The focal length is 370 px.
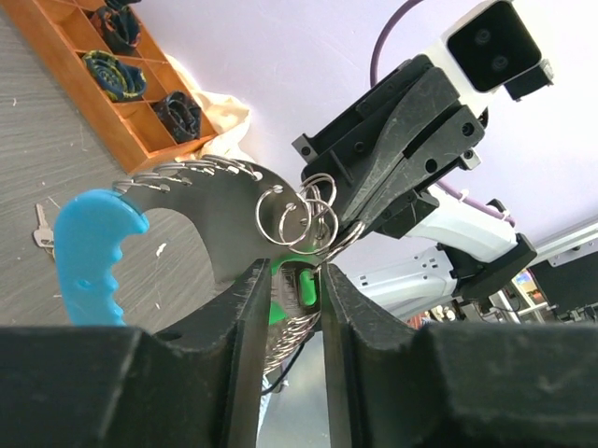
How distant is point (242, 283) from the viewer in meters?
0.11

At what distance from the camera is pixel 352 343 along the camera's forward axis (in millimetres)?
68

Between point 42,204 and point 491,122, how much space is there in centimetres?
74.4

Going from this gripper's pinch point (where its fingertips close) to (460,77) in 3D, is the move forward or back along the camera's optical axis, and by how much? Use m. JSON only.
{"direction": "forward", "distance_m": 0.071}

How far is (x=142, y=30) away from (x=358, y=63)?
42.8 centimetres

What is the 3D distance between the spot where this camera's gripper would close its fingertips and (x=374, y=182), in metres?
0.06

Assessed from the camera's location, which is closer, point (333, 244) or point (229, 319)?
point (229, 319)

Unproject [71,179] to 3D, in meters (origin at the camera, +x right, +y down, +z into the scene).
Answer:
(-0.282, -0.057, 0.449)

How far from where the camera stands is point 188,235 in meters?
0.59

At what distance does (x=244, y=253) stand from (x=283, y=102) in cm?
67.1

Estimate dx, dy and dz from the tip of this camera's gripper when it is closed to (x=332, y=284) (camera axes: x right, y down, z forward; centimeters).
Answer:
(1.2, 0.1, -3.6)

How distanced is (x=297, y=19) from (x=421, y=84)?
1.999 feet

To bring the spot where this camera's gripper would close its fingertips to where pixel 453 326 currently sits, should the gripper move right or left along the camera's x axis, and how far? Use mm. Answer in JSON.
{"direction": "right", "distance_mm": 17}

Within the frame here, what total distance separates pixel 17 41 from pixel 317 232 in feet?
1.84

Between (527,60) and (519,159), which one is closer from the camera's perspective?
(527,60)

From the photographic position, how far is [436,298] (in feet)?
1.73

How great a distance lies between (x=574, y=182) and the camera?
717 millimetres

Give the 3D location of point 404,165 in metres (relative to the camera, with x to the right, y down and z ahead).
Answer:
(0.055, -0.032, 0.192)

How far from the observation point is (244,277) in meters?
0.12

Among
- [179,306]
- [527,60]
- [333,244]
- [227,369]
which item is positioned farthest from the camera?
[179,306]

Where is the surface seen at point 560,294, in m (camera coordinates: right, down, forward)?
(0.630, 0.166, 0.875)

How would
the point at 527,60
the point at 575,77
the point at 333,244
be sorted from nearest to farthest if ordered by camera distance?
the point at 333,244 → the point at 527,60 → the point at 575,77

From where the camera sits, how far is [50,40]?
1.610 ft

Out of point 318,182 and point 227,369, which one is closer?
point 227,369

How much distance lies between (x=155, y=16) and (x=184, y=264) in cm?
54.1

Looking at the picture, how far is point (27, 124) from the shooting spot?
43.3 centimetres

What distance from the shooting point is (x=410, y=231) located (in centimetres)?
38.4
